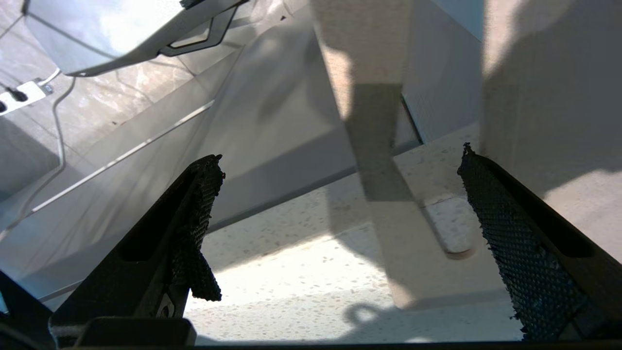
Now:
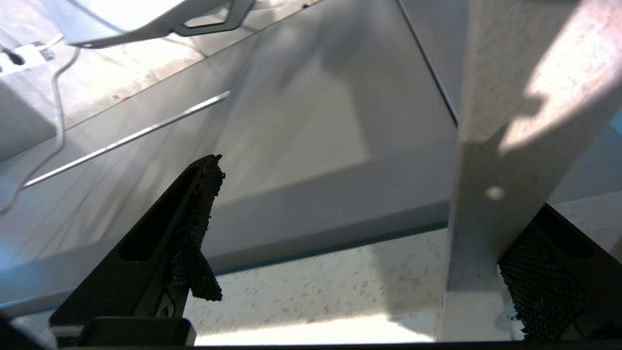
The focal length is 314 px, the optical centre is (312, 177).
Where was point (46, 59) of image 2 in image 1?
[47, 94]
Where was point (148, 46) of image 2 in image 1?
[140, 71]
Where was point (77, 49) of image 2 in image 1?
[74, 80]
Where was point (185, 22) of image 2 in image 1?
[172, 44]
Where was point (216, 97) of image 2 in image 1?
[203, 107]
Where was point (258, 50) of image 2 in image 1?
[240, 62]
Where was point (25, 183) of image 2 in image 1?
[32, 210]
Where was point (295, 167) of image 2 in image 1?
[268, 150]
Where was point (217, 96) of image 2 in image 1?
[204, 106]
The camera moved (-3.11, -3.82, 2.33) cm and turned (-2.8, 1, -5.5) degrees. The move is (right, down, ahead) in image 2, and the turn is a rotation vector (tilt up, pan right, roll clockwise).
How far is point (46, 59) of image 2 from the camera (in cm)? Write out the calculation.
In image 1: (47, 94)
Lens distortion: small
With the camera's turn undone = (47, 94) rotated by (2.8, -1, 5.5) degrees = (43, 50)
Disparity in y = 50 - 59 = -9 px, too small to triangulate
Estimated depth: about 91.1 cm
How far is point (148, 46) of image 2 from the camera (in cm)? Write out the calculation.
In image 1: (140, 71)
Lens distortion: small
With the camera's turn undone = (140, 71) rotated by (2.8, -1, 5.5) degrees = (141, 36)
Disparity in y = 36 - 46 = -10 px
Pixels from centre = 36 - 177 = -141 px
Depth = (focal length * move down - pixels from centre * move ahead) / disparity = (314 * (-3.82) - (-141) * 2.33) / (-10) = (-1199.48 - (-328.53)) / (-10) = -870.95 / (-10) = 87.1 cm
